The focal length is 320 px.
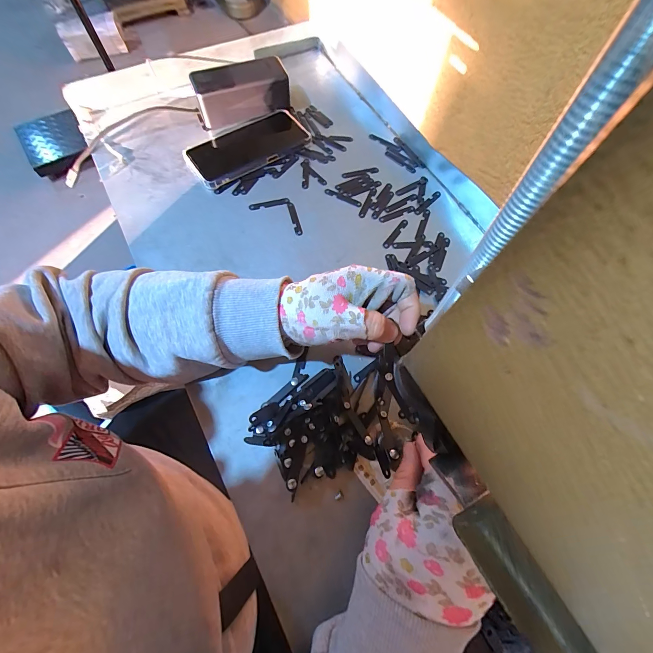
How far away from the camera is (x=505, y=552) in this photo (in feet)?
0.395

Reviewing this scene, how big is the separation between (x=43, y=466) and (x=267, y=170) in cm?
39.0

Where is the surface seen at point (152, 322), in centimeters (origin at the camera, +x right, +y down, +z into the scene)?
(-14.4, -0.3, 26.8)

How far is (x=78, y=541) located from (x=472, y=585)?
0.244 meters

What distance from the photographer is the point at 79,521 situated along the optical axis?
217 millimetres

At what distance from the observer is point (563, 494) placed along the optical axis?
0.268ft

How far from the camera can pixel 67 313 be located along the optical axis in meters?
0.266

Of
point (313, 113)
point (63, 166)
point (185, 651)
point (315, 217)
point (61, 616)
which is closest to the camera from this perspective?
point (61, 616)

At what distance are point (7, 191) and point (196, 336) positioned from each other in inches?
70.04

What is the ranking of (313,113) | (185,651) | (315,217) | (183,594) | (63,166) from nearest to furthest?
1. (185,651)
2. (183,594)
3. (315,217)
4. (313,113)
5. (63,166)

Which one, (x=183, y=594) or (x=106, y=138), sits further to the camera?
(x=106, y=138)

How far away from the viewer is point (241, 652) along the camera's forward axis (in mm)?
333

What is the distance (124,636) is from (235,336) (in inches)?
7.58

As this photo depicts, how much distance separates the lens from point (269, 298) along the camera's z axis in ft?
0.845

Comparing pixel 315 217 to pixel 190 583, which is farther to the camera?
pixel 315 217

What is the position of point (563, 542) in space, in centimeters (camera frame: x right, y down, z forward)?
(5.9, 5.3, 8.0)

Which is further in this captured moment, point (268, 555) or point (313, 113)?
point (313, 113)

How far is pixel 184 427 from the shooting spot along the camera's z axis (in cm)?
43.9

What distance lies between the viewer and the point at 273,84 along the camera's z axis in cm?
44.5

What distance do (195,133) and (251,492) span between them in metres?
0.476

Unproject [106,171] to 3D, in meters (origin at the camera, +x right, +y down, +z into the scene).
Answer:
(-0.293, -0.206, 0.432)

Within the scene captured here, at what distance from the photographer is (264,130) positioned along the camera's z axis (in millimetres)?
490

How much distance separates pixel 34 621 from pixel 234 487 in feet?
0.451
